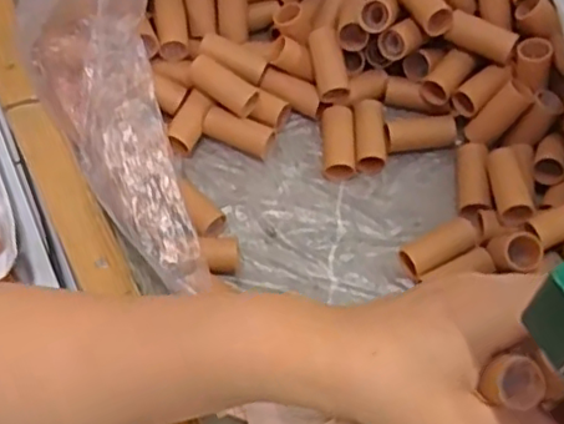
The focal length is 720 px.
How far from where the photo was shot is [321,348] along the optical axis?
308mm

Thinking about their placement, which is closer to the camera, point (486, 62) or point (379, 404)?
point (379, 404)

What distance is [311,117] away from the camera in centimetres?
48.4

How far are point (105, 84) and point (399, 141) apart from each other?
0.189 metres

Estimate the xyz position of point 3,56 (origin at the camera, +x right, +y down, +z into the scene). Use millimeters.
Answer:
(-187, -104, 492)

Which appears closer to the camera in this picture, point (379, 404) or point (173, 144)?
point (379, 404)

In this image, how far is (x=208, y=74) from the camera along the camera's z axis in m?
0.464

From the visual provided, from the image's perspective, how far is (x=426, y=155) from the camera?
47.8 cm

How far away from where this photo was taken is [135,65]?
0.420 m

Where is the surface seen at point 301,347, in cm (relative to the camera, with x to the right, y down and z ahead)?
(0.9, 5.8, 31.0)

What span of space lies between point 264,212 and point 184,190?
0.052 meters

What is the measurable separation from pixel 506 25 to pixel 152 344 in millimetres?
311

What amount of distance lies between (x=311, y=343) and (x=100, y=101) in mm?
191

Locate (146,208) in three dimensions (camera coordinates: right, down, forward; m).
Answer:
(-0.078, -0.002, 0.418)

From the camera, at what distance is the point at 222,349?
0.314 metres

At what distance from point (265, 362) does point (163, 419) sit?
6.4cm

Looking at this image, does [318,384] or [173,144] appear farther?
[173,144]

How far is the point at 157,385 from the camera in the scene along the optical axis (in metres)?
0.324

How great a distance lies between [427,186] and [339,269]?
8.4 centimetres

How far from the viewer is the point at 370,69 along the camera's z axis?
49.1cm

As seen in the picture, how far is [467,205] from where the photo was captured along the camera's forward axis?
0.442 metres
